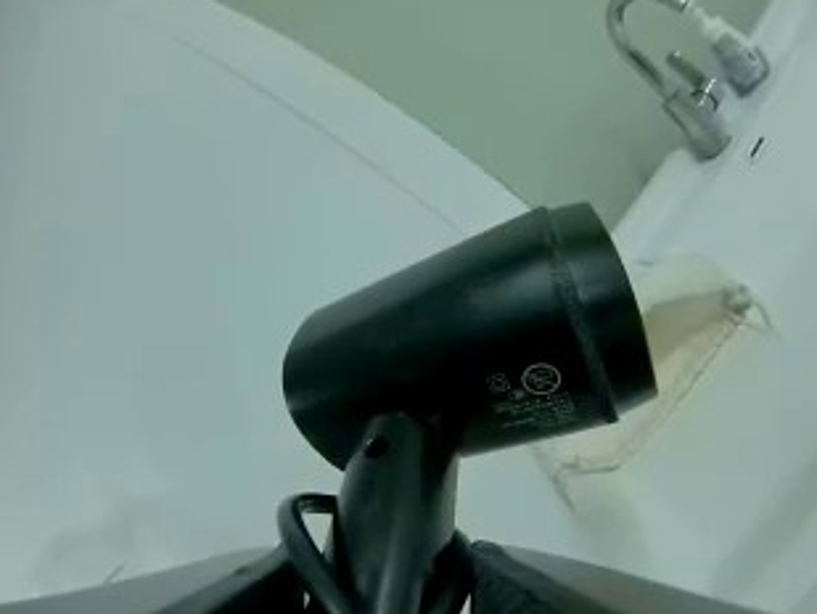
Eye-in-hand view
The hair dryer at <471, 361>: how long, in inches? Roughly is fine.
4 in

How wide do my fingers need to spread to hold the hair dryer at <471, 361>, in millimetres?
61 mm

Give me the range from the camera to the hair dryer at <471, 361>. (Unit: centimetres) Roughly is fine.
11 cm

